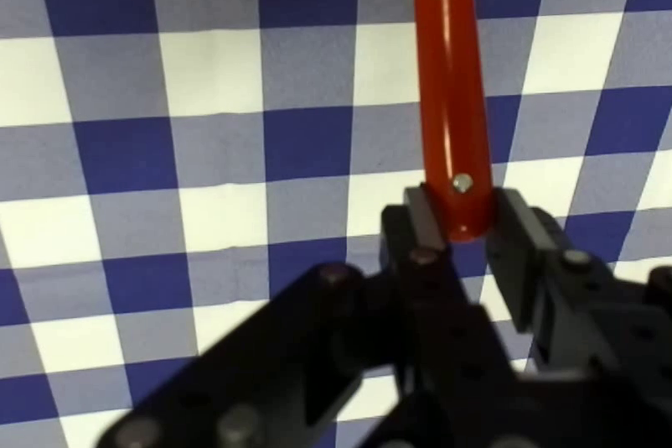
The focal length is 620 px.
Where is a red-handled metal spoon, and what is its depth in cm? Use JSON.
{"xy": [449, 52], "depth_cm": 16.4}
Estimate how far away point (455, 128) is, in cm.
16.2
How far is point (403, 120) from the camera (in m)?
0.31
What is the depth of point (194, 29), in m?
0.27
